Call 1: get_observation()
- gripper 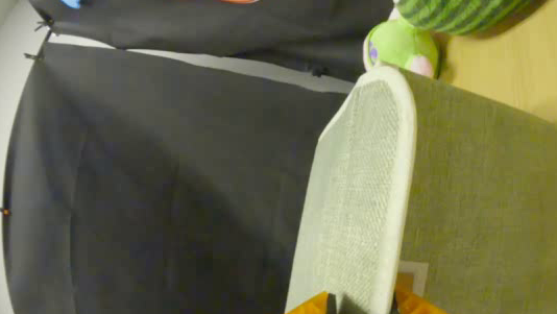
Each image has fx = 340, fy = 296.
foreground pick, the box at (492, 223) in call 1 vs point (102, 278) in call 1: the box at (492, 223) in call 1
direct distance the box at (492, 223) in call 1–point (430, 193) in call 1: 4.8 centimeters
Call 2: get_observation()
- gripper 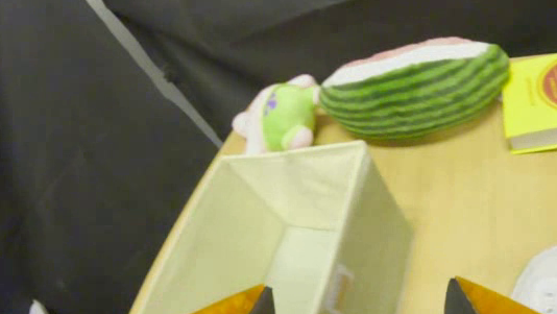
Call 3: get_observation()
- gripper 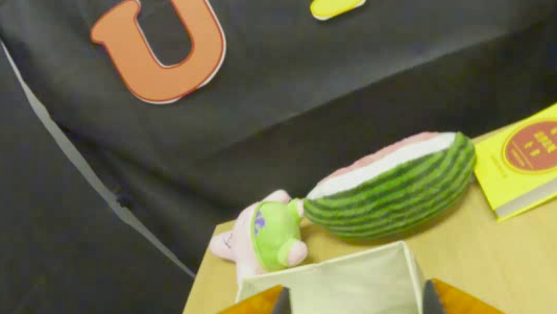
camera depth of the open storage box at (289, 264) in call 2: 43.3 centimeters
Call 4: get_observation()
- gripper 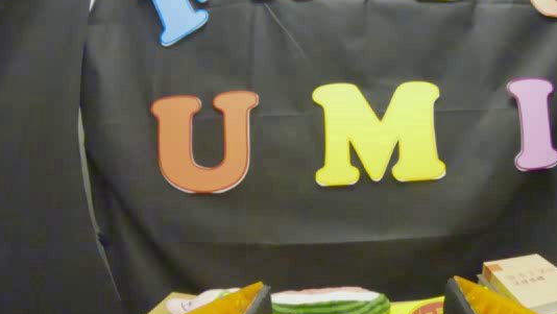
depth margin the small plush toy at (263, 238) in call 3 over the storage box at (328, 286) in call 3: 20.6 centimeters
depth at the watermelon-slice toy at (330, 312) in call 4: 59.9 centimeters
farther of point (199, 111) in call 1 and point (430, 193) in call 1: point (199, 111) in call 1
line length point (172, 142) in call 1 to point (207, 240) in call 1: 37.6 centimeters
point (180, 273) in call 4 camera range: 97.0 centimeters
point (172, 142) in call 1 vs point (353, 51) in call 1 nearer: point (353, 51) in call 1
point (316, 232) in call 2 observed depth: 44.9 centimeters
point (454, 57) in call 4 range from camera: 81.2 centimeters
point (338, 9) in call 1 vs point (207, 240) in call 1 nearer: point (338, 9) in call 1
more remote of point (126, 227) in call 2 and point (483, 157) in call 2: point (126, 227) in call 2
